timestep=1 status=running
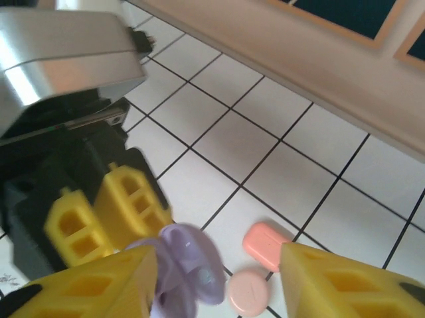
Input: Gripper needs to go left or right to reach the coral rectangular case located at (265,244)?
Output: right
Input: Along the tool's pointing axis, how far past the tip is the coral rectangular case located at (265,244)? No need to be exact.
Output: about 0.17 meters
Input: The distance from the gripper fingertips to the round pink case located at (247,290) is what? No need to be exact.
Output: about 0.23 meters
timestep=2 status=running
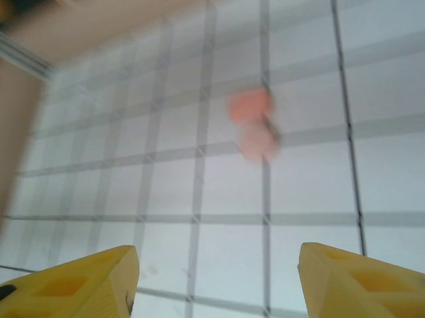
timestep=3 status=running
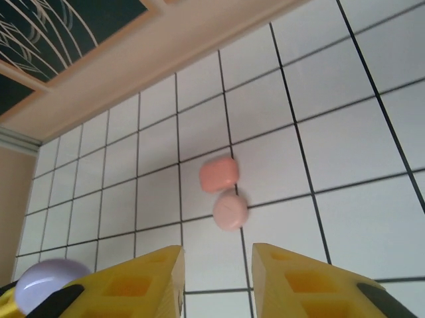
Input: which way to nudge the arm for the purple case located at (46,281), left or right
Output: left
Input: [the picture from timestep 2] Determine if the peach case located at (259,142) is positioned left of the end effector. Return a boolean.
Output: false
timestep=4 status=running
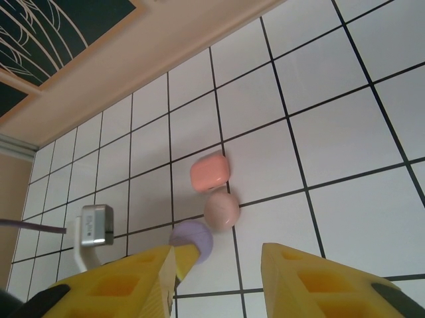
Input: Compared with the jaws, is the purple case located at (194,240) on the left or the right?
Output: left
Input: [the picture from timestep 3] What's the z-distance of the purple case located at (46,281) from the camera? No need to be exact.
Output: about 0.17 meters
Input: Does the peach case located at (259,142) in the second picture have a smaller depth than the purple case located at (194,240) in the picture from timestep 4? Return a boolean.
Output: false
